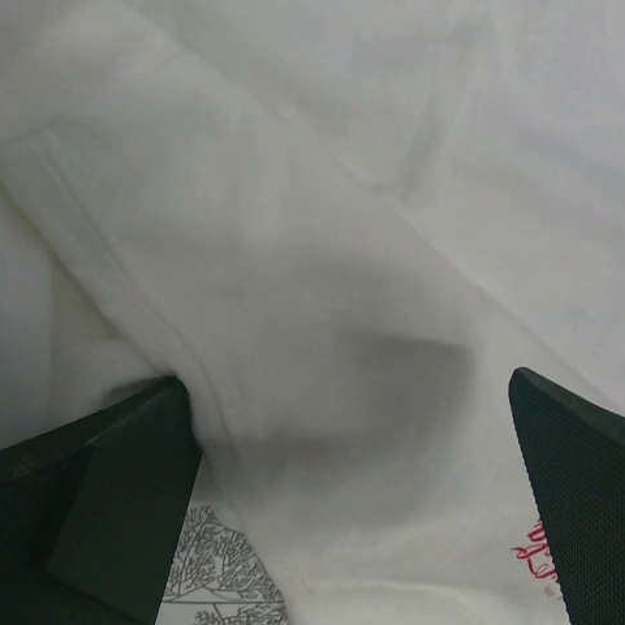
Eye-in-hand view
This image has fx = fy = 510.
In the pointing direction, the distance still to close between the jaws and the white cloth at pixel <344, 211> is 1.6 inches.
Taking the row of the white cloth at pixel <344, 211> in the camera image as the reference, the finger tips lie below it.
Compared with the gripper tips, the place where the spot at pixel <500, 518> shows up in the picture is lower.
